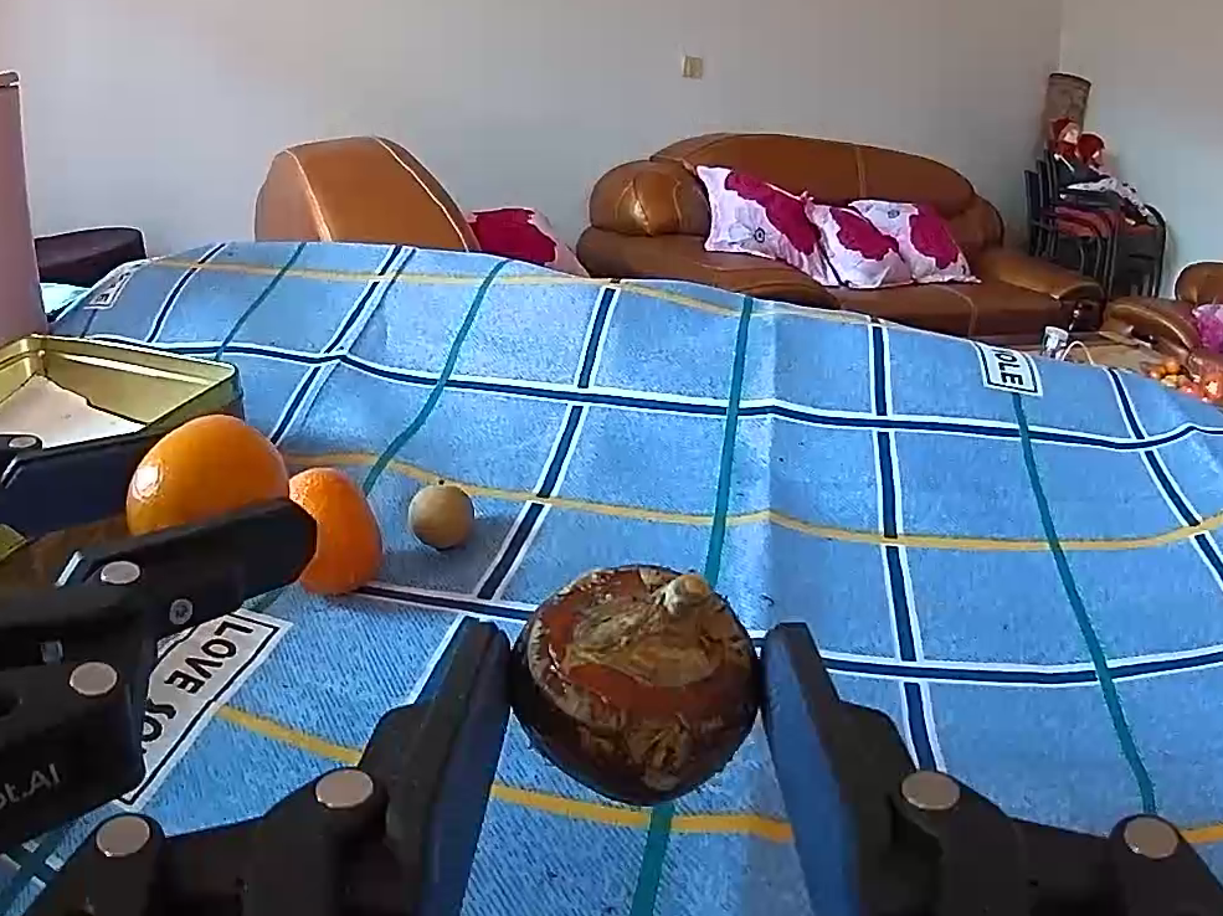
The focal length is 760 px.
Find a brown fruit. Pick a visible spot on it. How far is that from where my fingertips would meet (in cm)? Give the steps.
Where the fingertips would meet: pixel (636, 656), depth ≈ 12.9 cm
Brown fruit: pixel (641, 685), depth ≈ 10.8 cm
Ahead = object depth - fingertip depth = 10.8 - 12.9 = -2.1 cm
Right of the fingertips ≈ 0.1 cm
Down from the fingertips ≈ -0.2 cm
Straight-line distance = sqrt(ahead^2 + right^2 + down^2) = sqrt((-2.1)^2 + 0.1^2 + (-0.2)^2) = 2.1 cm
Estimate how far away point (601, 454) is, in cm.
36.2
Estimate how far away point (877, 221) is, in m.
2.733
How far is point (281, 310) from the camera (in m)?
0.445
